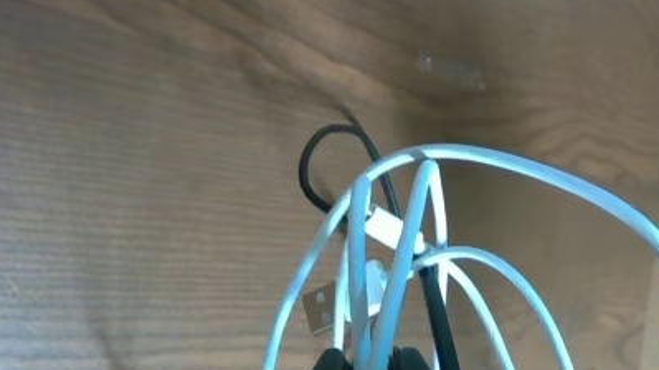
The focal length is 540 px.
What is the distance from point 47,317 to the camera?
0.252 m

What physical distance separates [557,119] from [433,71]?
0.659 ft

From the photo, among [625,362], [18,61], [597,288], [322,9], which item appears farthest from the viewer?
[625,362]

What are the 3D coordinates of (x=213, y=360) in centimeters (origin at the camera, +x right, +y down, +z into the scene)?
(-6.4, 9.9, 30.7)

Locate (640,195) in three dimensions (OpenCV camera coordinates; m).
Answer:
(0.417, 0.014, 0.686)

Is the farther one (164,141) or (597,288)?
(597,288)

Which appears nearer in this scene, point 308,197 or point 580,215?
point 308,197

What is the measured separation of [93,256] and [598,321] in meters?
0.596

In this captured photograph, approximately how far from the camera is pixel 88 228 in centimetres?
26.0

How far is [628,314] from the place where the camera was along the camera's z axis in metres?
0.694

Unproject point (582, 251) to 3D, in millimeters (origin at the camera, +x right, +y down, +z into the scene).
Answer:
(290, 77, 592)

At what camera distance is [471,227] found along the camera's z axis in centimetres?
45.4

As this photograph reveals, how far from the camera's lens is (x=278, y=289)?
0.331 meters

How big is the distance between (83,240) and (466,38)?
0.316 metres

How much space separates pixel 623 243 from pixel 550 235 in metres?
0.198

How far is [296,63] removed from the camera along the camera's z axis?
1.069 ft

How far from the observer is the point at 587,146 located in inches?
22.75

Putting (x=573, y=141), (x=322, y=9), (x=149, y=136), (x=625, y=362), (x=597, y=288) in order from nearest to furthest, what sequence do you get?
(x=149, y=136), (x=322, y=9), (x=573, y=141), (x=597, y=288), (x=625, y=362)

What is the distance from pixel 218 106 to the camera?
29.7cm

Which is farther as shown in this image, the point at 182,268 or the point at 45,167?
the point at 182,268

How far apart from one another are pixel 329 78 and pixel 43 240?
0.603 feet

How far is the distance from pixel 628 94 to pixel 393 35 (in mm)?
419

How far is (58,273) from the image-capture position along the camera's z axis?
253mm
